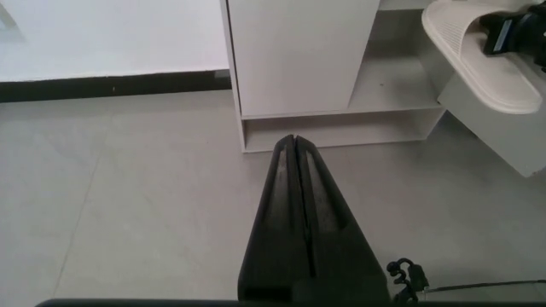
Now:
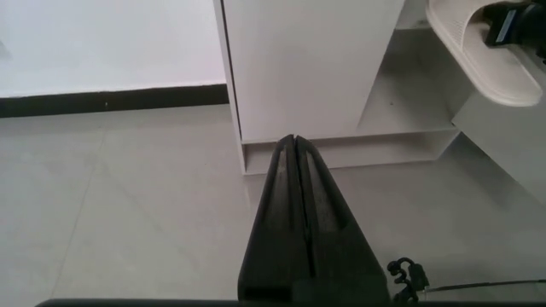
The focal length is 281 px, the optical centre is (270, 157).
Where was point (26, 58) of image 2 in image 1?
[40, 43]
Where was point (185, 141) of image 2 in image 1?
[188, 123]
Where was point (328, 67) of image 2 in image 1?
[321, 44]
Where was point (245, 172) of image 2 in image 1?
[245, 150]
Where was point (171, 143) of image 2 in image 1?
[175, 125]
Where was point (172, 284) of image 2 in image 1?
[178, 249]
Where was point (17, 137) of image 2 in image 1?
[30, 120]
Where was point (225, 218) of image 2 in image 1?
[227, 192]
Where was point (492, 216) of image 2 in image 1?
[476, 189]
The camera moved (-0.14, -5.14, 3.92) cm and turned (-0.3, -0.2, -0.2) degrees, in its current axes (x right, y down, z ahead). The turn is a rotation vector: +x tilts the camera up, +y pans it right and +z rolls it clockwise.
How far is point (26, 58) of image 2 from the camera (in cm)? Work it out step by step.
Same point in image 1: (40, 43)
Lens distortion: small
Corrected for the turn = (40, 43) rotated by (0.3, 0.2, 0.2) degrees = (42, 41)
Shift in y = 41 - 58 = -17 px
Pixels from centre = 41 - 157 = -116 px
Depth = (focal length · move down - pixels from centre · move ahead) / shift = (281 · (-5.14) - (-116) · 3.92) / (-17) = (-1444.34 - (-454.72)) / (-17) = -989.62 / (-17) = 58.2 cm
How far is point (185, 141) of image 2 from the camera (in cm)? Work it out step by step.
Same point in image 1: (188, 123)
Lens distortion: small
Corrected for the turn = (188, 123) rotated by (0.3, 0.2, 0.2) degrees = (189, 121)
Shift in y = 121 - 141 = -20 px
Pixels from centre = 121 - 157 = -36 px
Depth = (focal length · move down - pixels from centre · move ahead) / shift = (281 · (-5.14) - (-36) · 3.92) / (-20) = (-1444.34 - (-141.12)) / (-20) = -1303.22 / (-20) = 65.2 cm
